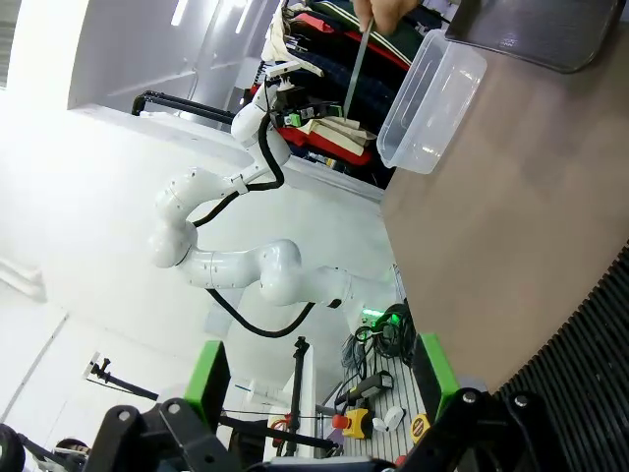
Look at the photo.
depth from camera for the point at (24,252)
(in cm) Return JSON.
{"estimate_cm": 224.9}
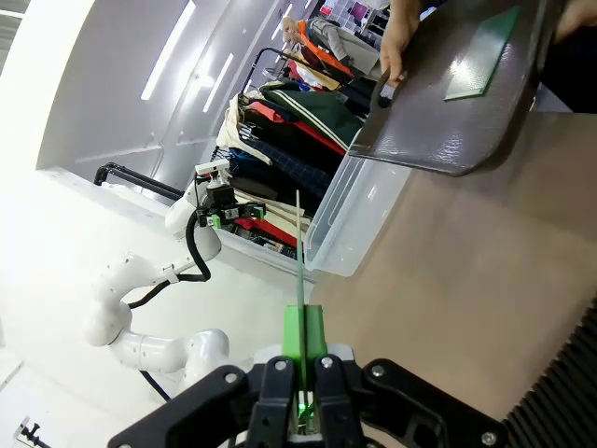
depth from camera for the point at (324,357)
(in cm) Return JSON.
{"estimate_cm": 11.0}
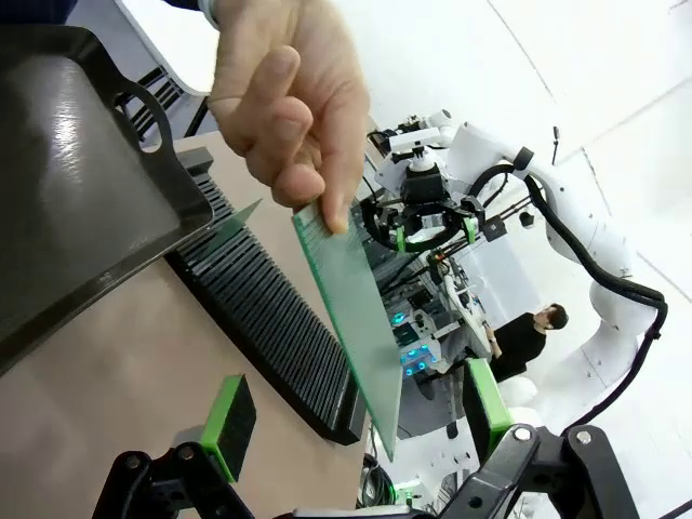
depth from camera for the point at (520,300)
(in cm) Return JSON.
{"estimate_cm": 246.5}
